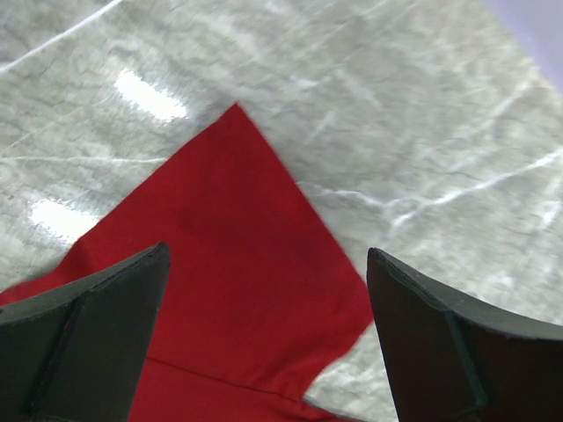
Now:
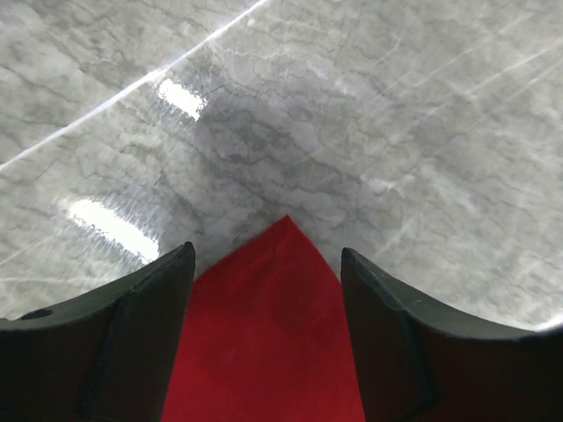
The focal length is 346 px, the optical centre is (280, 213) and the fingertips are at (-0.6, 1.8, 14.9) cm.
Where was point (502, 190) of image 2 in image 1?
[398, 90]
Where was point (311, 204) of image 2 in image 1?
[255, 98]
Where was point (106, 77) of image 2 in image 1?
out of view
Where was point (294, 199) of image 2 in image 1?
[242, 93]
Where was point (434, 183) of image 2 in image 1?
[346, 83]
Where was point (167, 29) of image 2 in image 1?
out of view
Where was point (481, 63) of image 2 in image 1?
out of view
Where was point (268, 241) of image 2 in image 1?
[223, 125]
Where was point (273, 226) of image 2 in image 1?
[226, 113]
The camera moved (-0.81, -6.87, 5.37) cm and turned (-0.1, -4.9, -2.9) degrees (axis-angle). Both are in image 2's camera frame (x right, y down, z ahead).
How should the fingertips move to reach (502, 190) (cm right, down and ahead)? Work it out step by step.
Same point in image 1: (398, 90)
Lens distortion: small
Corrected for the turn = (398, 90) rotated by (0.1, 4.9, 2.9) degrees = (439, 92)
Parallax in y = 92 − 190 = -98 px
Pixels from centre = 92 − 213 = -121 px
Depth = (focal length × move down − pixels from centre × move ahead) ÷ parallax = (346 × (-6.87) − (-121) × 5.37) ÷ (-98) = (-2377.02 − (-649.77)) ÷ (-98) = -1727.25 ÷ (-98) = 17.6 cm
Right of the camera = (x − centre x) × depth ÷ focal length = (502 − 280) × 17.6 ÷ 346 = 11.3 cm
Down from the camera = (y − centre y) × depth ÷ focal length = (190 − 213) × 17.6 ÷ 346 = -1.2 cm
From the fingertips = (right, down, depth) − fingertips = (11.3, -1.2, 17.6) − (-0.6, 1.8, 14.9) = (11.9, -3.0, 2.7) cm
Between the fingers? no
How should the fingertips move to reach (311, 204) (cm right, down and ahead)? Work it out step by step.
Same point in image 1: (255, 98)
Lens distortion: small
Corrected for the turn = (255, 98) rotated by (0.1, 4.9, 2.9) degrees = (290, 97)
Parallax in y = 97 − 204 = -107 px
Pixels from centre = 97 − 213 = -116 px
Depth = (focal length × move down − pixels from centre × move ahead) ÷ parallax = (346 × (-6.87) − (-116) × 5.37) ÷ (-107) = (-2377.02 − (-622.92)) ÷ (-107) = -1754.1 ÷ (-107) = 16.4 cm
Right of the camera = (x − centre x) × depth ÷ focal length = (311 − 280) × 16.4 ÷ 346 = 1.5 cm
Down from the camera = (y − centre y) × depth ÷ focal length = (204 − 213) × 16.4 ÷ 346 = -0.4 cm
From the fingertips = (right, down, depth) − fingertips = (1.5, -0.4, 16.4) − (-0.6, 1.8, 14.9) = (2.1, -2.2, 1.5) cm
Between the fingers? no
